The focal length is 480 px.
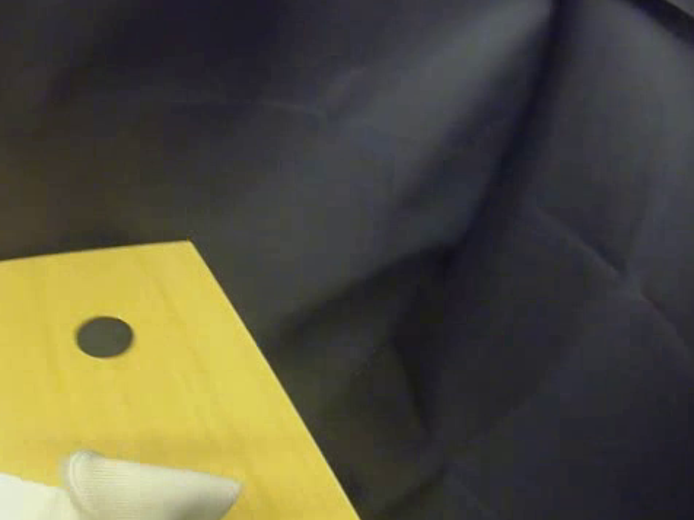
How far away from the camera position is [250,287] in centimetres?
60.1

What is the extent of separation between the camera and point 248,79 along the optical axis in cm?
45.3

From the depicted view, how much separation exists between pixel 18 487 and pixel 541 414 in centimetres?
55.0

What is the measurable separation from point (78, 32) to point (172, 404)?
1.235 feet

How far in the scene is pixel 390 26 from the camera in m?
0.504

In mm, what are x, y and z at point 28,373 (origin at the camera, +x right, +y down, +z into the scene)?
(-250, 99, 299)

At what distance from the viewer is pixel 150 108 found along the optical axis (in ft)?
1.350

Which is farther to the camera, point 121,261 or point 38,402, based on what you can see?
point 121,261

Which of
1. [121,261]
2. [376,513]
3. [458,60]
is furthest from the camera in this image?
[376,513]

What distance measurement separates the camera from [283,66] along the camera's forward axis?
466 mm

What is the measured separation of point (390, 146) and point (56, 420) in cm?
50.5

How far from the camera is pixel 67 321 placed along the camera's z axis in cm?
36.6

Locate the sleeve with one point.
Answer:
[149,510]

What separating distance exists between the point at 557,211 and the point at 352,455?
1.731 ft

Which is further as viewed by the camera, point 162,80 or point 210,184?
point 210,184

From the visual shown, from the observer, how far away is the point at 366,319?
2.286ft

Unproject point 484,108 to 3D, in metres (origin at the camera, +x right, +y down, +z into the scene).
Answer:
(0.203, -0.233, 0.595)

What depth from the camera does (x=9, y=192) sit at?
1.209 ft
